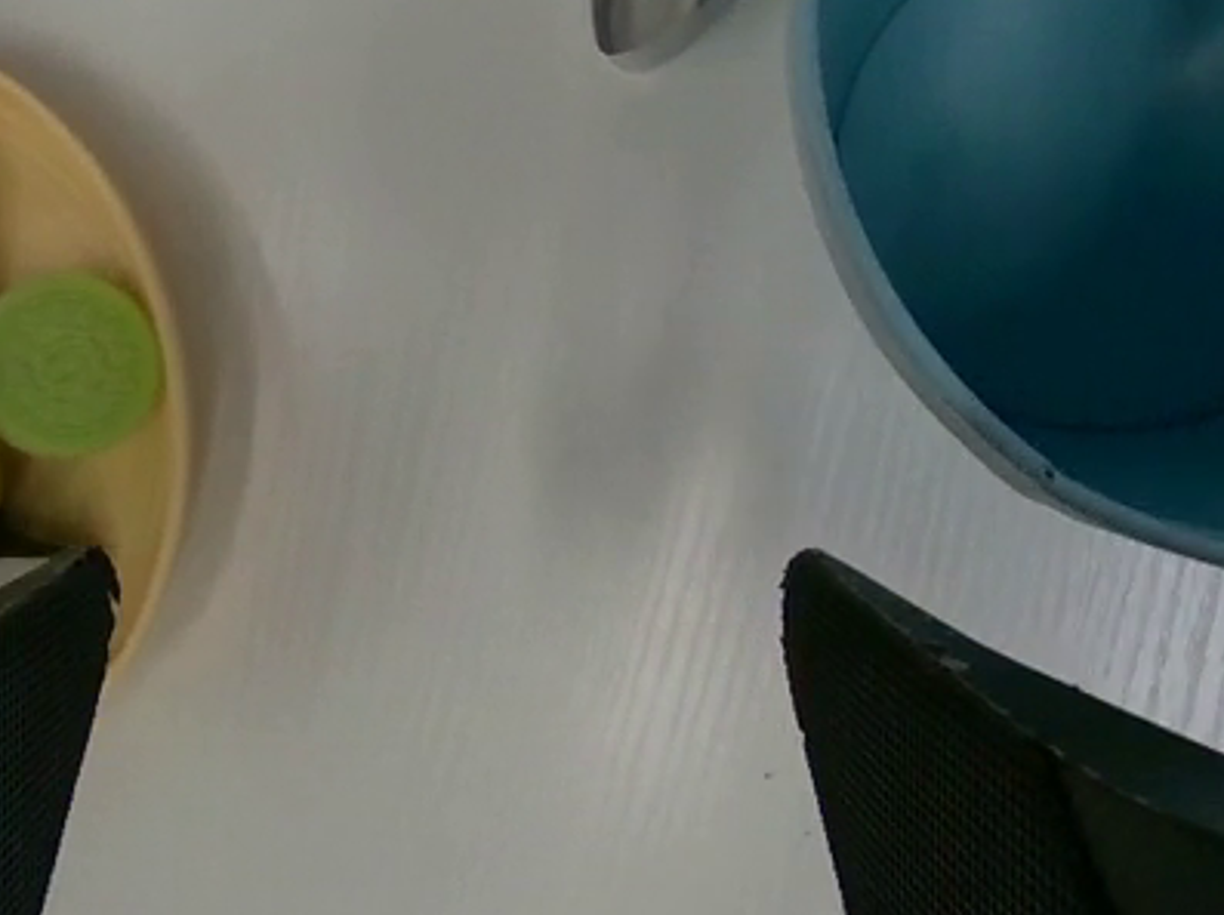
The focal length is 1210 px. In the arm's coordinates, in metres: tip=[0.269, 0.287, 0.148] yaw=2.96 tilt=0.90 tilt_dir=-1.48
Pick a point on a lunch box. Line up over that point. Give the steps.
Lunch box: at (1133, 167)
Going straight down, the gripper lands at: (636, 488)
Error right in the image ≈ 0.100 m
Error up in the image ≈ 0.067 m
Image right, in the arm's axes = (cos(yaw), sin(yaw)) = (cos(2.96), sin(2.96)) = (-0.984, 0.181)
Image up, in the arm's axes = (-sin(yaw), cos(yaw)) = (-0.181, -0.984)
Move = error right × image right + error up × image up = 0.100 × (-0.984, 0.181) + 0.067 × (-0.181, -0.984) = (-0.111, -0.048) m
Goal = tip + move = (0.269, 0.287) + (-0.111, -0.048) = (0.158, 0.239) m
Length of the move = √((-0.111)² + (-0.048)²) = 0.121 m
Already lined up (within 0.02 m)? 0.121 ≥ 0.02, so no
